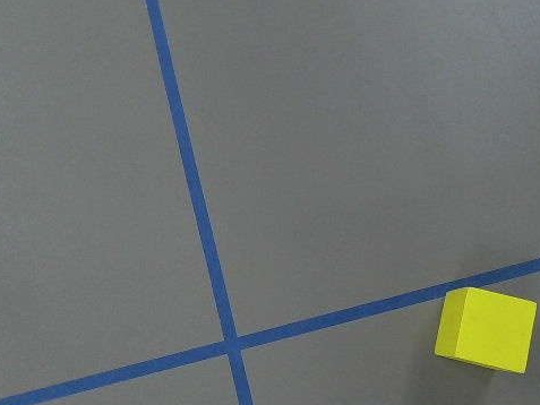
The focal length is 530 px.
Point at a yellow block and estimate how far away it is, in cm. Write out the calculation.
Pixel: (485, 330)
Opposite edges: (440, 319), (530, 337)
Size in the image = √((530 − 440)² + (337 − 319)²) = 92 px
Real size ≈ 6.3 cm
Distance = focal length × real size ÷ size in the image = 530 × 6.3 ÷ 92 = 36.3 cm
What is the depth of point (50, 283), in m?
0.396
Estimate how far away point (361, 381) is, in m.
0.396
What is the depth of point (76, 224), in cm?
40.3
